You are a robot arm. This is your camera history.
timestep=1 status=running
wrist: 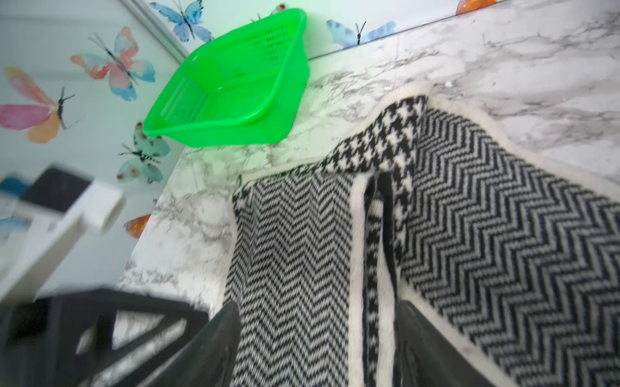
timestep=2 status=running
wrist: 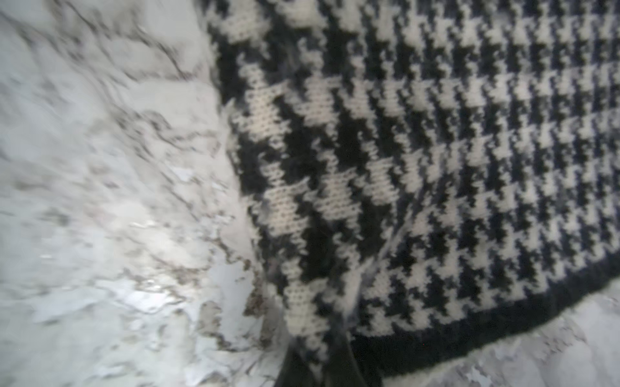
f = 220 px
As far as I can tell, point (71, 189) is 8.0 centimetres from the camera.
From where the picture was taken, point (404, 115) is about 9.1 centimetres away.
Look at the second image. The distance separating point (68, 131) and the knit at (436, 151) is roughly 14.7 centimetres.
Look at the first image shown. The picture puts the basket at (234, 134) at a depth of 38.7 centimetres.
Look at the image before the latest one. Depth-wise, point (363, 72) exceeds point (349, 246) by 17.5 centimetres.
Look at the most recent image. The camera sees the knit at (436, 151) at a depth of 9.8 centimetres.
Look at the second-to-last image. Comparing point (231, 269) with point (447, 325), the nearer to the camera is point (447, 325).
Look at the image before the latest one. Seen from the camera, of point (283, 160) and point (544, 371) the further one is point (283, 160).
